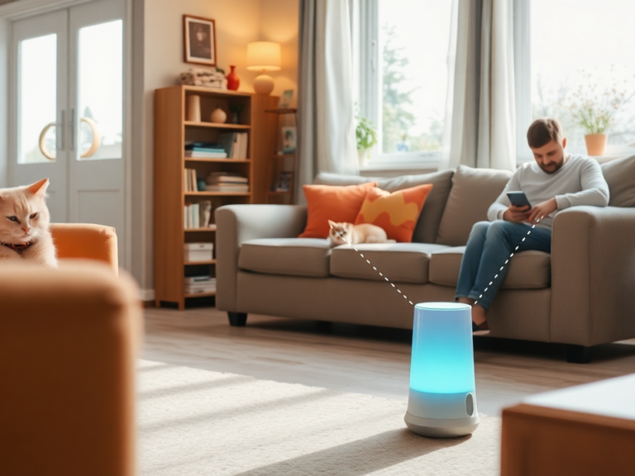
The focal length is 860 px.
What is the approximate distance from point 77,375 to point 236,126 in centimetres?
496

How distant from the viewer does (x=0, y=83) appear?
679 centimetres

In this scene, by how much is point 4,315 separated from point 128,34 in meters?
5.21

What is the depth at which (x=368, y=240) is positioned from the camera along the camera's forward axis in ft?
14.2

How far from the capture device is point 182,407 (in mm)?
2525

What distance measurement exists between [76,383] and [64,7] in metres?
6.05

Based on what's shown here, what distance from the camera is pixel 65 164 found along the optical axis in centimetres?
623

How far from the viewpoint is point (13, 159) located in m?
6.77

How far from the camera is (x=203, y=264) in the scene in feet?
18.9

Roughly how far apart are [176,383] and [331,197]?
2.00 m

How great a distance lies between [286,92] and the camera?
5860mm

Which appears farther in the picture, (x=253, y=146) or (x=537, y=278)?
(x=253, y=146)

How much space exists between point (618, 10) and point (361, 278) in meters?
2.00

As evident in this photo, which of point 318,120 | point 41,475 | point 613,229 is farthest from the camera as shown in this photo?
point 318,120

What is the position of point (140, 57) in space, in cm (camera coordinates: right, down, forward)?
(-116, -118, 555)

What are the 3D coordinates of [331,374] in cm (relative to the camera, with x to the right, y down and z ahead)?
(5, 50, 313)

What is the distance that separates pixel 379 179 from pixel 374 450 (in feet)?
9.80

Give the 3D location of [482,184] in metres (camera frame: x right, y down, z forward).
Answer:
(0.82, -0.27, 4.33)

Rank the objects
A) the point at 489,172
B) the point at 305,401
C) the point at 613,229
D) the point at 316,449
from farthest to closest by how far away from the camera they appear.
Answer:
1. the point at 489,172
2. the point at 613,229
3. the point at 305,401
4. the point at 316,449

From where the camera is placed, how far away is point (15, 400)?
74cm

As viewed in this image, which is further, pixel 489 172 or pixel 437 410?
pixel 489 172

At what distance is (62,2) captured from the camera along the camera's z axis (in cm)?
623

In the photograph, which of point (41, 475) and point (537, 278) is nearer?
point (41, 475)
